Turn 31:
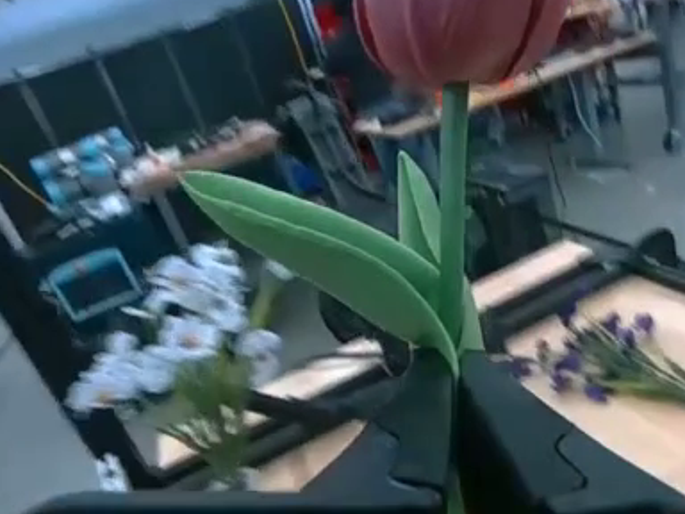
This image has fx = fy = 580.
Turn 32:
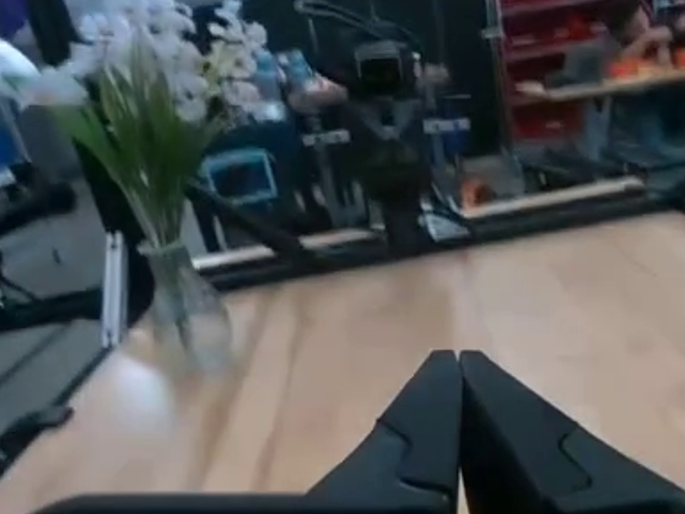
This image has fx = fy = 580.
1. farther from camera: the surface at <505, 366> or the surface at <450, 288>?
The surface at <450, 288> is more distant.
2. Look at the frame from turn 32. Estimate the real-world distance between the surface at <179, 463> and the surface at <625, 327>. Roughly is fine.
About 0.39 m apart.
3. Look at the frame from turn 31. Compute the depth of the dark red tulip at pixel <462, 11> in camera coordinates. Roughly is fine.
The dark red tulip at pixel <462, 11> sits about 0.09 m away.
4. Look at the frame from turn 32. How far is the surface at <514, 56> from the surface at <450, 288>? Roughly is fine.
The distance is about 3.60 m.
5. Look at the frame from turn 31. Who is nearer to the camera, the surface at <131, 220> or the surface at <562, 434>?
Looks like the surface at <562, 434>.
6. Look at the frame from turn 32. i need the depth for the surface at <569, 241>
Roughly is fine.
0.70 m from the camera.
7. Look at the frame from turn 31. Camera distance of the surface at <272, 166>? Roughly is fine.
Estimated at 2.74 m.
